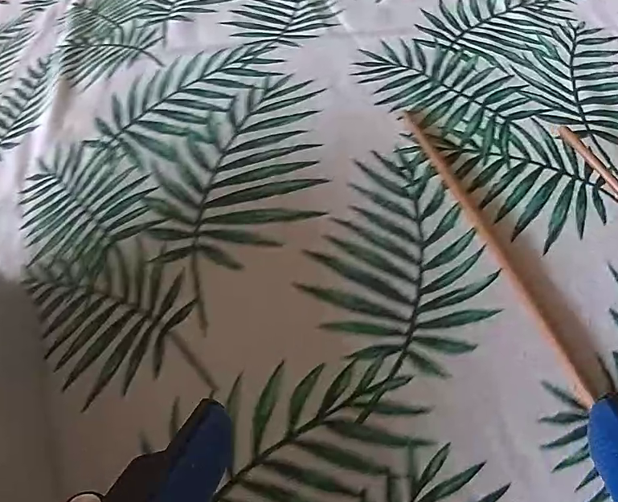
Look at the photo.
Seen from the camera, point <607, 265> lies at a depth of 0.184 m.
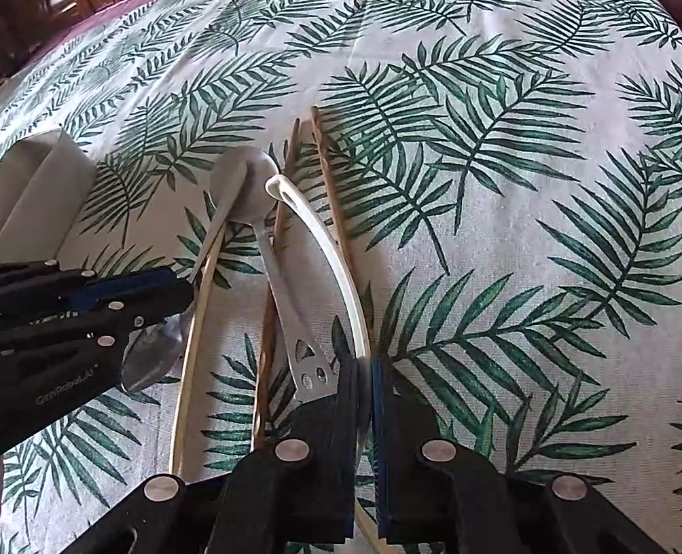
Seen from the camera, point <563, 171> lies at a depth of 0.195 m.
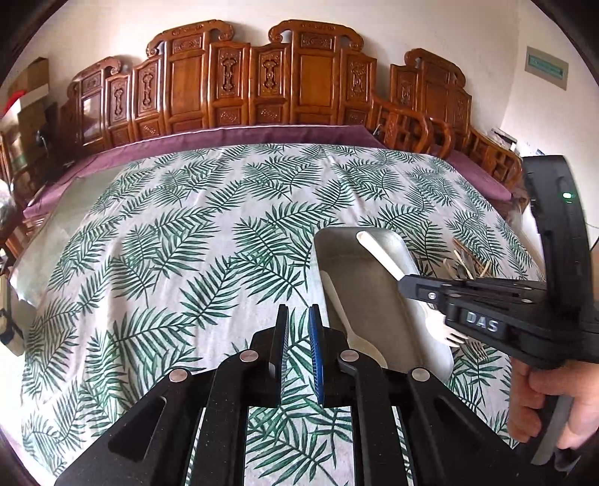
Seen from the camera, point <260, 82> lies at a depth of 0.947 m.
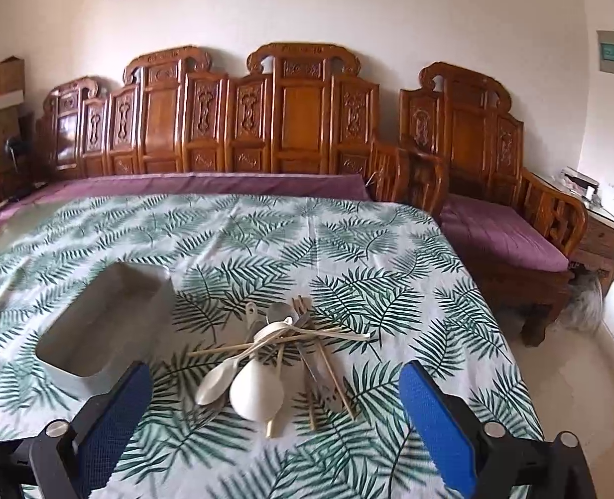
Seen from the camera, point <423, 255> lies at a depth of 0.586 m.
